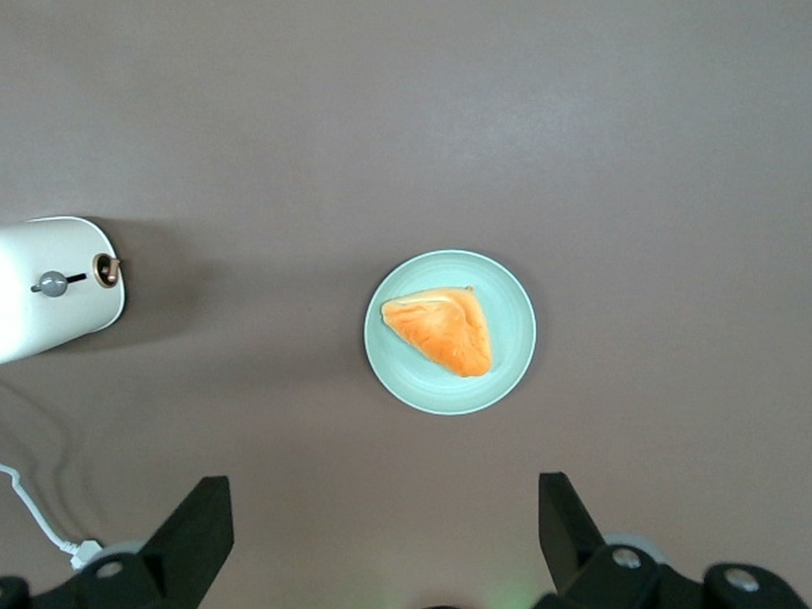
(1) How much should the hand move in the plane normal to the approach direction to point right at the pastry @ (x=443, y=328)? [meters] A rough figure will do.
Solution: right: 0.03 / down: 0.04
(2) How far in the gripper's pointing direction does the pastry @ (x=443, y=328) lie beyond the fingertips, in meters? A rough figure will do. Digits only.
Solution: 0.43
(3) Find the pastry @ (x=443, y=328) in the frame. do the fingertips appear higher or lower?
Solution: lower
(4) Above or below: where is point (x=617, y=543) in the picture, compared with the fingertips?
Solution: below
